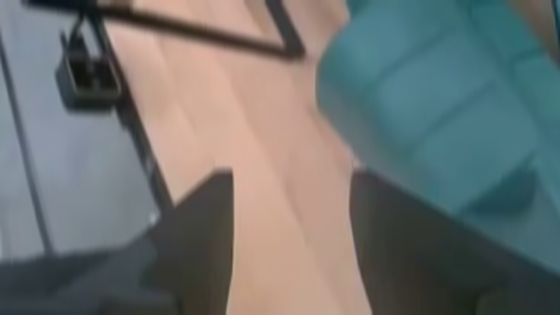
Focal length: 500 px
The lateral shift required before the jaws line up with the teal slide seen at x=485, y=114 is 6 centimeters to the right.
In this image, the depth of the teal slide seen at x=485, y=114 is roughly 15 centimeters.
